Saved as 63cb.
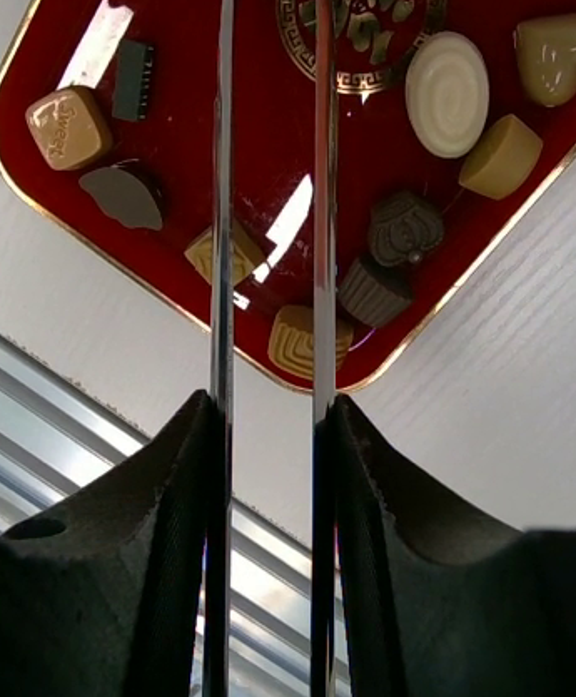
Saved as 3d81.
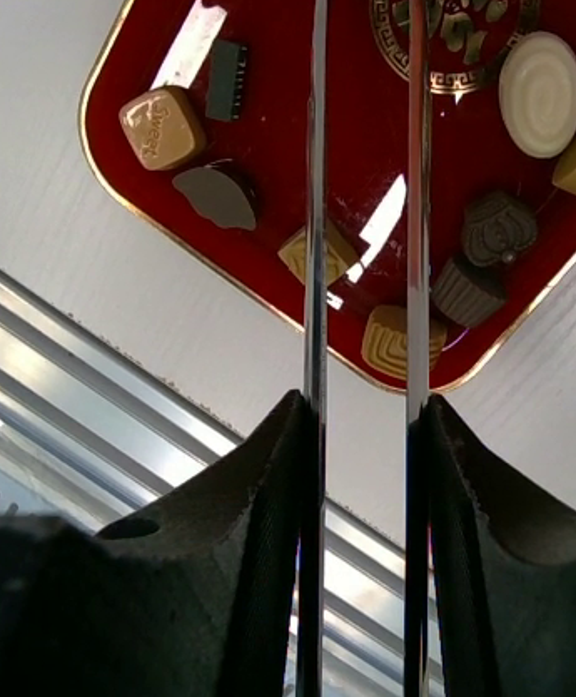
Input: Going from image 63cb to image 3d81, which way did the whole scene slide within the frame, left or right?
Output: right
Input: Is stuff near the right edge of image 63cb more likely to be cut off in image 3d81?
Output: yes
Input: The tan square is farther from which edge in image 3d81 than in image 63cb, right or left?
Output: left
